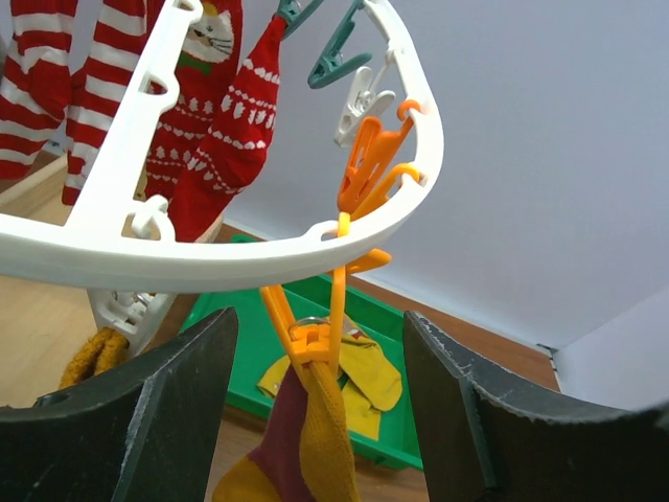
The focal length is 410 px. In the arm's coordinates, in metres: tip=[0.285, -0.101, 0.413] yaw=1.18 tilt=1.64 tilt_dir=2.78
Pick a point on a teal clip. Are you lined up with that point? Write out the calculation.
Teal clip: pixel (330, 68)
Spot straight below the gripper: (309, 333)
Error right in the picture: about -0.001 m
Error up in the picture: about 0.229 m
Picture right, in the arm's axes = (cos(yaw), sin(yaw)) = (cos(1.18), sin(1.18)) = (0.381, 0.925)
Picture up, in the arm's axes = (-sin(yaw), cos(yaw)) = (-0.925, 0.381)
Move = error right * picture right + error up * picture up = -0.001 * (0.381, 0.925) + 0.229 * (-0.925, 0.381) = (-0.212, 0.086) m
Target = tip + move = (0.285, -0.101) + (-0.212, 0.086) = (0.073, -0.015) m
Length of the move = sqrt((-0.212)^2 + 0.086^2) = 0.229 m
Lined up (within 0.02 m)? 0.229 >= 0.02, so no
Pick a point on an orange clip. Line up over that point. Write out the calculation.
Orange clip: pixel (374, 149)
Spot straight below the gripper: (309, 333)
Error right in the picture: about 0.024 m
Error up in the picture: about 0.116 m
Picture right, in the arm's axes = (cos(yaw), sin(yaw)) = (cos(1.18), sin(1.18)) = (0.381, 0.925)
Picture up, in the arm's axes = (-sin(yaw), cos(yaw)) = (-0.925, 0.381)
Move = error right * picture right + error up * picture up = 0.024 * (0.381, 0.925) + 0.116 * (-0.925, 0.381) = (-0.098, 0.066) m
Target = tip + move = (0.285, -0.101) + (-0.098, 0.066) = (0.187, -0.035) m
Length of the move = sqrt((-0.098)^2 + 0.066^2) = 0.118 m
Lined up before moving (within 0.02 m)? 0.118 >= 0.02, so no
